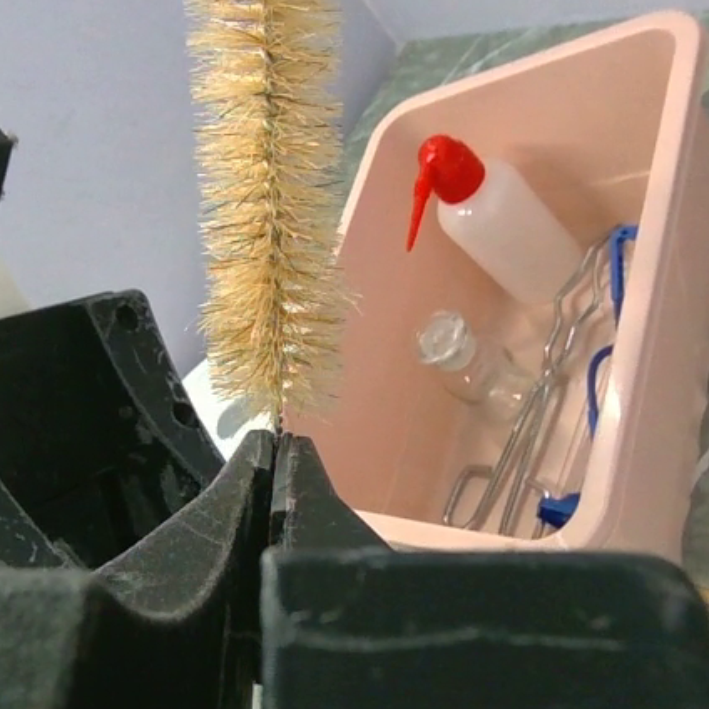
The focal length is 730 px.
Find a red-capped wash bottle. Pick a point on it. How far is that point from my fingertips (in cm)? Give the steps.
Where the fingertips would meet: pixel (282, 449), depth: about 14.9 cm
Red-capped wash bottle: pixel (497, 219), depth: about 44.7 cm
Forward = object depth - fingertip depth = 44.7 - 14.9 = 29.8 cm
Right of the fingertips: about 12.1 cm
Down from the fingertips: about -10.4 cm
Distance = sqrt(forward^2 + right^2 + down^2) = sqrt(29.8^2 + 12.1^2 + (-10.4)^2) = 33.8 cm
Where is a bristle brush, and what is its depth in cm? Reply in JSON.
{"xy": [260, 0], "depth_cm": 12.0}
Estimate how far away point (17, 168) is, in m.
0.655
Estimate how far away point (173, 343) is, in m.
0.783
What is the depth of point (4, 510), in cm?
16.0
